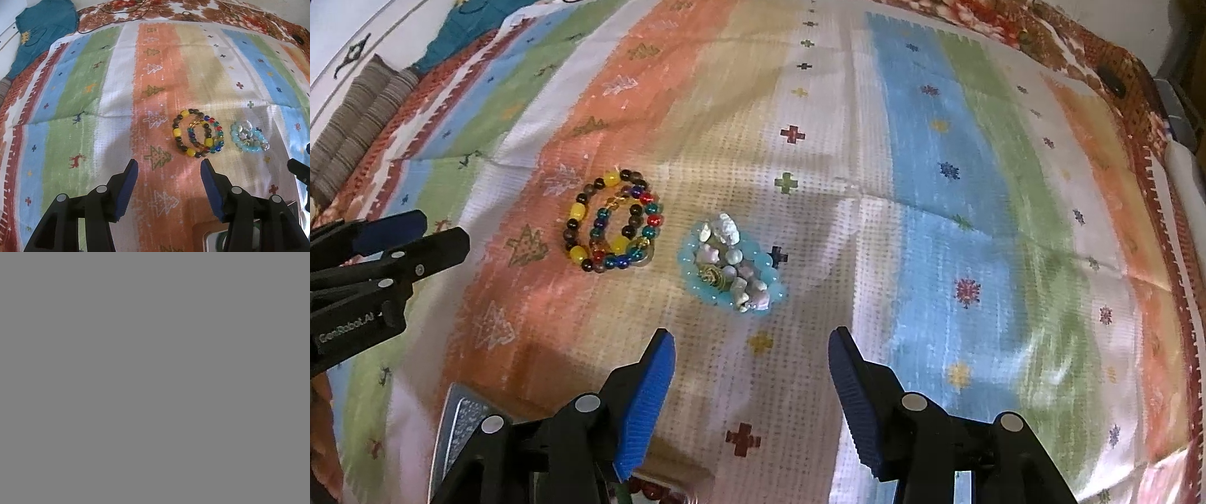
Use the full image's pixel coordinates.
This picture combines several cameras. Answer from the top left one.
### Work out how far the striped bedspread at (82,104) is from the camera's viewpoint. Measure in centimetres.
about 26.6 centimetres

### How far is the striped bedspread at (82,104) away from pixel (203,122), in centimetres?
about 23.6 centimetres

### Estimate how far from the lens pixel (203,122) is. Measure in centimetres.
about 23.6 centimetres

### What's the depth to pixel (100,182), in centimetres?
about 19.4 centimetres

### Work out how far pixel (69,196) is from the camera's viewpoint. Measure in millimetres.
about 182 millimetres

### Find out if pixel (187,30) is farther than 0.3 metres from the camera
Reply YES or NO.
YES

